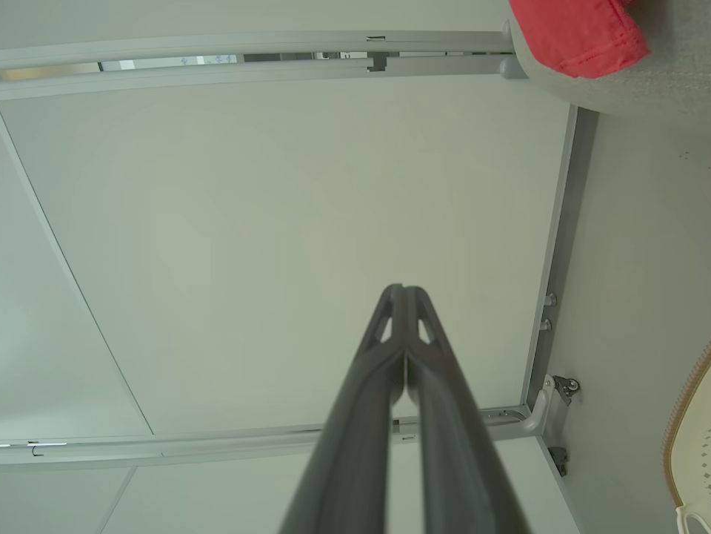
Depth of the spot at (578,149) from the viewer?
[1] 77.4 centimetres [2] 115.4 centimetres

1

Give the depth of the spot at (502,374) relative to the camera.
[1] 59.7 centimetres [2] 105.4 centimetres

2

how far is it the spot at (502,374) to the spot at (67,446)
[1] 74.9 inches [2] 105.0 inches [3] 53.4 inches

3

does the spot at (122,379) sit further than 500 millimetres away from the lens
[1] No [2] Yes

2

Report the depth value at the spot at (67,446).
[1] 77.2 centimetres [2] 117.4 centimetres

2

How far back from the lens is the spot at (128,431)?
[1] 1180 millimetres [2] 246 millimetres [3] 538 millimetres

1

